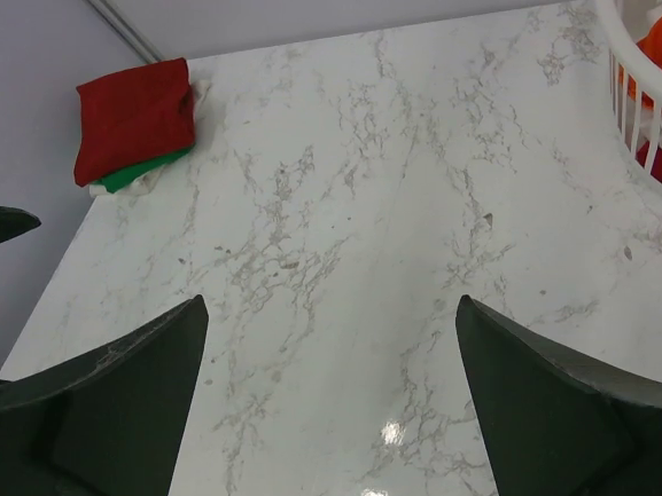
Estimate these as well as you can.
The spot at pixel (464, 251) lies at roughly 465 millimeters from the camera.
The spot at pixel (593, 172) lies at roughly 443 millimeters from the camera.
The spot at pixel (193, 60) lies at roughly 891 millimeters from the camera.
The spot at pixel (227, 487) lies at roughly 461 millimeters from the camera.
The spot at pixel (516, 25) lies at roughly 572 millimeters from the camera.
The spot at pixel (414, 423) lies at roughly 411 millimeters from the camera.
